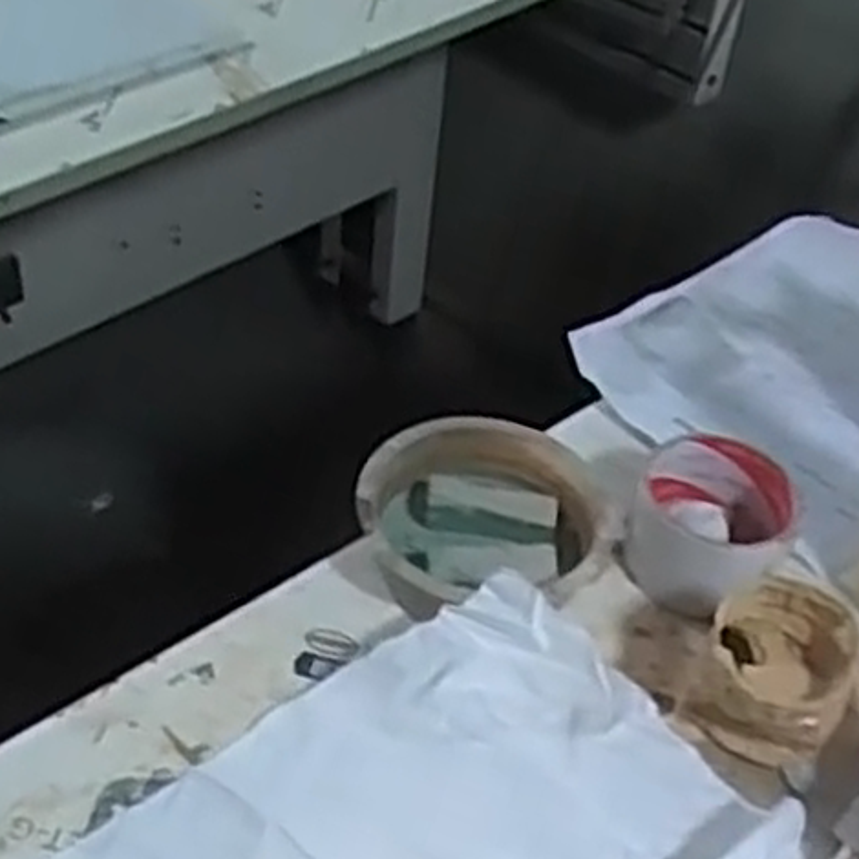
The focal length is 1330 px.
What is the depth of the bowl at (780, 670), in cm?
60.2
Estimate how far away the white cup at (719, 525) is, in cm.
67.1
